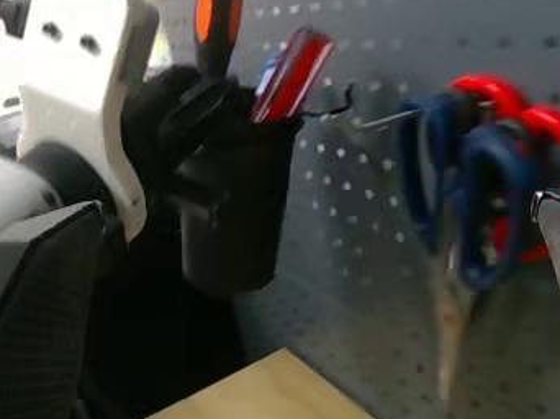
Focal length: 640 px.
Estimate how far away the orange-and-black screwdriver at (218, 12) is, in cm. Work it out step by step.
True span: about 2.2 cm
Edges: (195, 11), (241, 13)
Apparent span = sqrt((241 - 195)^2 + (13 - 11)^2) = 46 px
Distance = focal length * true span / apparent span = 640 * 2.2 / 46 = 30.6 cm
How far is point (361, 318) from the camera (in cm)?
48.8
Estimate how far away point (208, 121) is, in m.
0.32
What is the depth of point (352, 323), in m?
0.50
